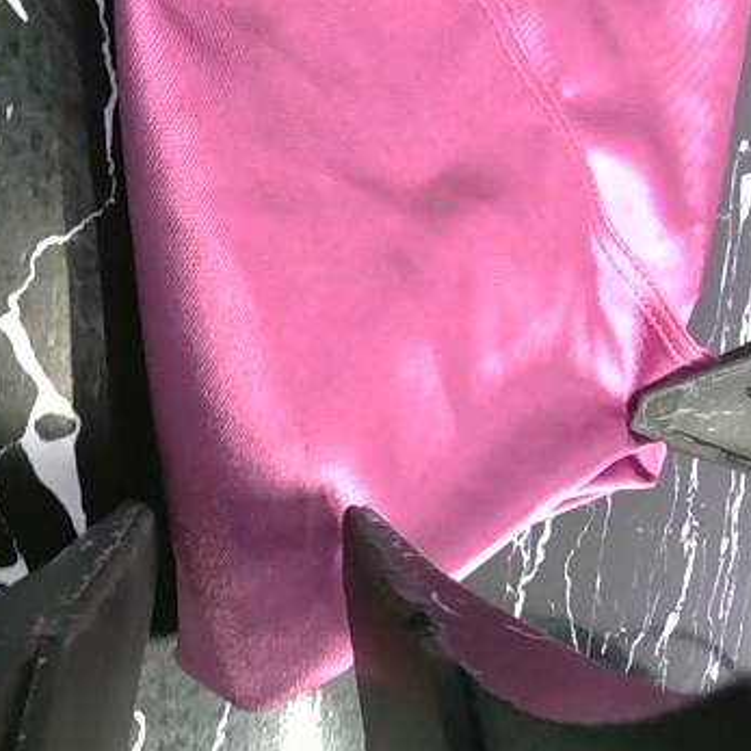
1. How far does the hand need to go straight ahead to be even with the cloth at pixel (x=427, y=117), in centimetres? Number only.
8.4
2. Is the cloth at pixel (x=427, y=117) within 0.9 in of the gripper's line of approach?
No
